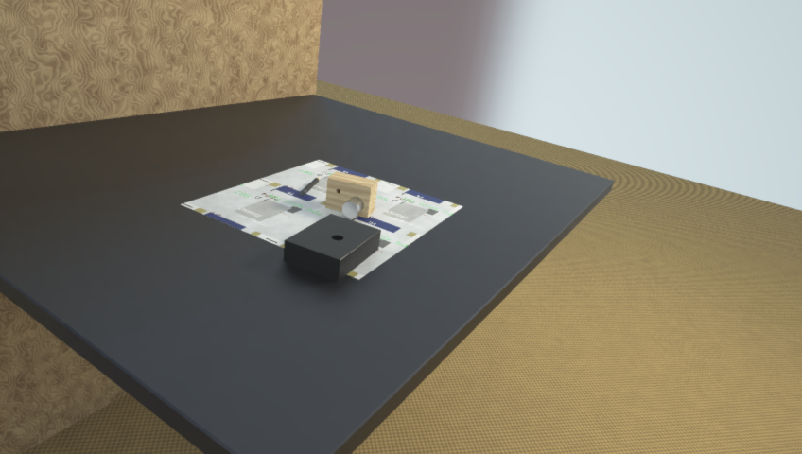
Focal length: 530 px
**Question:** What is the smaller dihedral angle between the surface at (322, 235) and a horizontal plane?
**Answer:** 0°

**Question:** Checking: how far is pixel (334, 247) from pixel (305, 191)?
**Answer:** 10.6 in

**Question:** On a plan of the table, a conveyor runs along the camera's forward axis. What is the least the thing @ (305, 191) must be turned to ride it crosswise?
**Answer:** 79°

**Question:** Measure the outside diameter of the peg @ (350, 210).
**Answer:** 1.1 in

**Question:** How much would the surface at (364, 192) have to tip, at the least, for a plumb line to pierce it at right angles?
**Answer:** 89°

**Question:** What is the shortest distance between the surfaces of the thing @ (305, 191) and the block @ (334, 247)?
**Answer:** 6.0 in

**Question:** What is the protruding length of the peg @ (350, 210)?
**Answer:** 1.2 in

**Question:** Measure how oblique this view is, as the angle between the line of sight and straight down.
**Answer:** 66°

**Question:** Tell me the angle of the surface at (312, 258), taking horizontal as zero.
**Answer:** 90°

